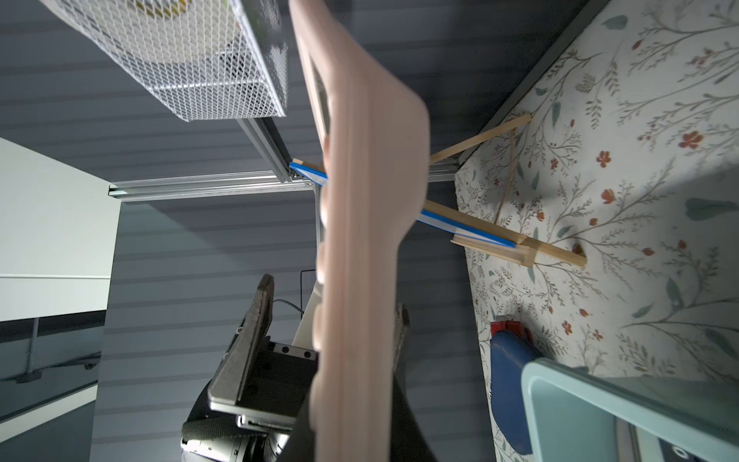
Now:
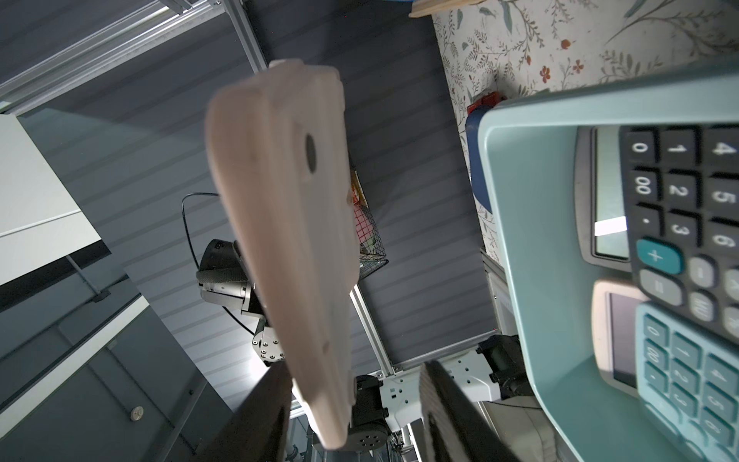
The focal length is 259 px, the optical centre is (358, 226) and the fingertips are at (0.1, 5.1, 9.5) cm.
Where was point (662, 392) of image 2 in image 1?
out of view
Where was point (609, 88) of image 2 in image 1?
[656, 408]
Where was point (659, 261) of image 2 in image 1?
out of view
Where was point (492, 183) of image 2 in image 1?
[535, 428]
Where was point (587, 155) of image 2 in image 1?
[628, 443]
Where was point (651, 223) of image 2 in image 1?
out of view
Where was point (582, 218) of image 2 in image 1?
out of view
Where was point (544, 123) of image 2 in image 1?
[591, 400]
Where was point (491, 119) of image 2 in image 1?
[538, 370]
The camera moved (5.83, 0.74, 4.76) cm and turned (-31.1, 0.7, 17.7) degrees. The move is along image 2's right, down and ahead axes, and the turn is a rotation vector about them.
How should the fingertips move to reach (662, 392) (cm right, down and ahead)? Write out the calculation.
Match in image 1: out of view, so can't triangulate
Depth by eye ≈ 19.3 cm
Right of the camera ≈ 22.7 cm
Down from the camera ≈ 11.5 cm
From the fingertips = (right, down, depth) - fingertips = (22.7, 11.5, 19.3) - (0.1, 5.1, 9.5) = (22.6, 6.4, 9.8) cm
Would closing now pinch that exact spot? no
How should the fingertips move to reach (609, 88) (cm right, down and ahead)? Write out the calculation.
Match in image 1: (656, 408)
Lens distortion: small, but non-square pixels can throw off triangulation
Depth by eye ≈ 9.7 cm
Right of the camera ≈ 9.5 cm
Down from the camera ≈ -4.8 cm
From the fingertips = (right, down, depth) - fingertips = (9.5, -4.8, 9.7) - (0.1, 5.1, 9.5) = (9.4, -9.9, 0.2) cm
Would closing now pinch that exact spot? no
